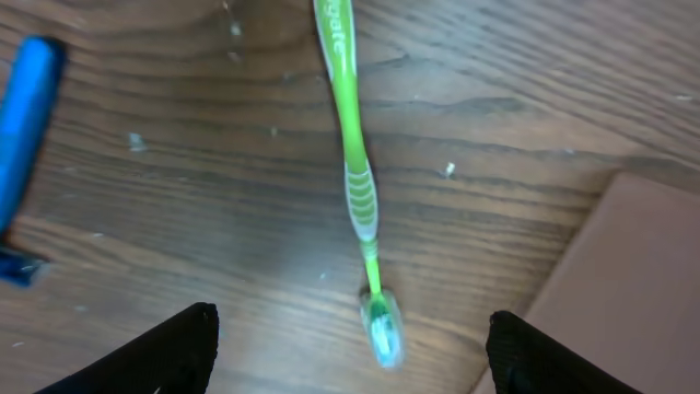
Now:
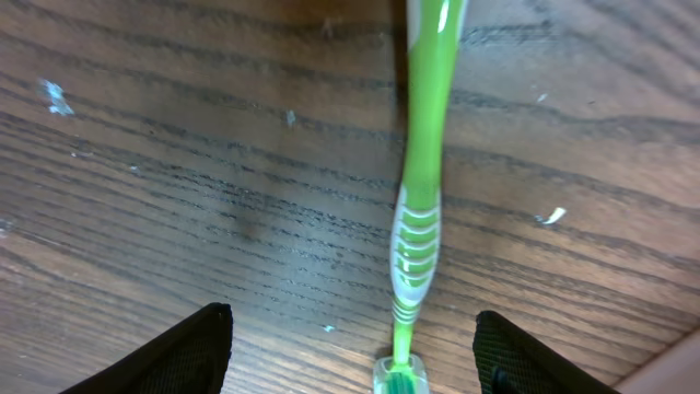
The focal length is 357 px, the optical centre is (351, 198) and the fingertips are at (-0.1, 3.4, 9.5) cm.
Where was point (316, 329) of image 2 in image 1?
[314, 279]
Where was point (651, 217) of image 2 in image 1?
[509, 160]
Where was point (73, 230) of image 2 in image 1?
[145, 228]
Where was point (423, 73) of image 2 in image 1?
[341, 94]
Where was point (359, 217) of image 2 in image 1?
[327, 189]
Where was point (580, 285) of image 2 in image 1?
[482, 215]
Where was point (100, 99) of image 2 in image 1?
[162, 138]
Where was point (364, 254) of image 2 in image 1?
[336, 216]
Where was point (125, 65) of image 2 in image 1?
[175, 116]
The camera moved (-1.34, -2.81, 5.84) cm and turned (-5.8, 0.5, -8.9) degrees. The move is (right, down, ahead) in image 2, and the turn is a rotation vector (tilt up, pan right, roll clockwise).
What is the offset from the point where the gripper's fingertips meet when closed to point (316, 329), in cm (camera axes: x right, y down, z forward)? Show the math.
In image 1: (314, 279)
Lens distortion: small
Without the rotation = (314, 279) rotated by (5.8, -0.5, 8.9) degrees = (302, 235)
Parallax in y = 235 - 329 = -94 px
Pixels from centre = 235 - 198 = 37 px
Depth = (focal length · move down - pixels from centre · move ahead) / parallax = (357 · (-2.81) - 37 · 5.84) / (-94) = (-1003.17 - 216.08) / (-94) = -1219.25 / (-94) = 13.0 cm
Right of the camera = (x - centre x) · depth / focal length = (316 - 351) · 13.0 / 357 = -1.3 cm
Down from the camera = (y - centre y) · depth / focal length = (329 - 198) · 13.0 / 357 = 4.8 cm
From the fingertips = (right, down, depth) - fingertips = (-1.3, 4.8, 13.0) - (-0.1, 3.4, 9.5) = (-1.2, 1.4, 3.5) cm
If I closed now, would that point be between the fingertips? no
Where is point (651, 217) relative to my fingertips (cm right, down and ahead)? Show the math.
In image 1: (509, 160)
Lens distortion: small
Without the rotation = (509, 160) rotated by (5.8, -0.5, 8.9) degrees = (514, 148)
Parallax in x = 514 - 651 = -137 px
Pixels from centre = 514 - 351 = 163 px
Depth = (focal length · move right - pixels from centre · move ahead) / parallax = (357 · (-1.34) - 163 · 5.84) / (-137) = (-478.38 - 951.92) / (-137) = -1430.3 / (-137) = 10.4 cm
Right of the camera ≈ 8.9 cm
Down from the camera ≈ 0.6 cm
From the fingertips = (right, down, depth) - fingertips = (8.9, 0.6, 10.4) - (-0.1, 3.4, 9.5) = (9.0, -2.8, 0.9) cm
If I closed now, would that point be between the fingertips? no
